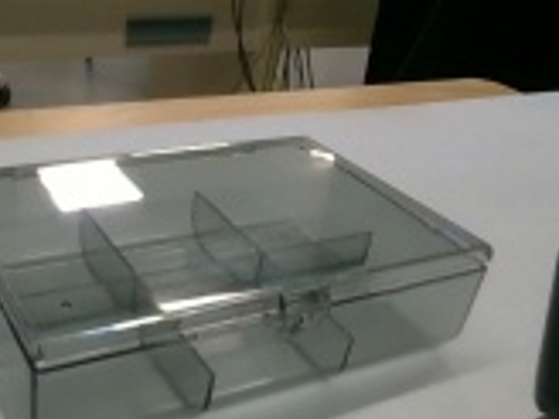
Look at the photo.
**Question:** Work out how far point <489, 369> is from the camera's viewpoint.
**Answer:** 31.7 centimeters

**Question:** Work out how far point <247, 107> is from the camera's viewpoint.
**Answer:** 61.3 centimeters

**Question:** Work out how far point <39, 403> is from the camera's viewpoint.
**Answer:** 20.8 centimeters

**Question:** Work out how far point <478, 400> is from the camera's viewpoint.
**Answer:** 29.7 centimeters

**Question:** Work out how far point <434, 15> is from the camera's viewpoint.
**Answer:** 154.9 centimeters

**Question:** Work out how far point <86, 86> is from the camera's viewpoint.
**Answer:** 226.4 centimeters

